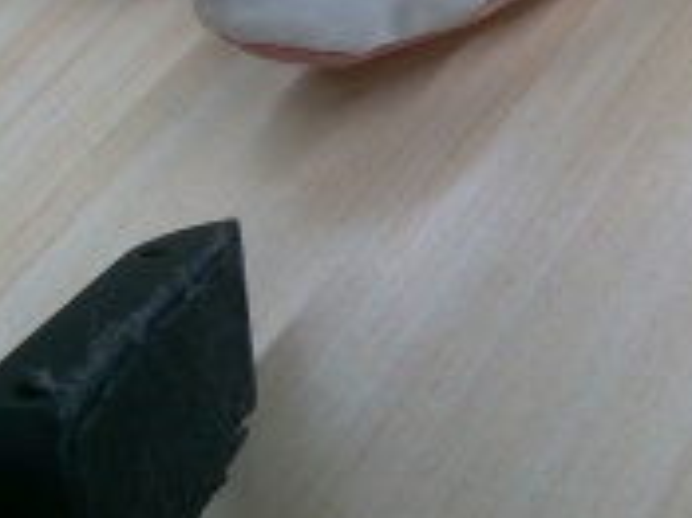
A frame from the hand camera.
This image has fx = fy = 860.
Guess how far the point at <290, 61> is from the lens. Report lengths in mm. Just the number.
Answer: 111
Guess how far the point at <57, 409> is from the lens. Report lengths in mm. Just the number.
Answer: 64
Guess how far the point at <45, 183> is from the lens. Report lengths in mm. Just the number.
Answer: 127
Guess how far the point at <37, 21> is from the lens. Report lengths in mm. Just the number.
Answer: 140
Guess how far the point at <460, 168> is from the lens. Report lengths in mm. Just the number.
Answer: 117
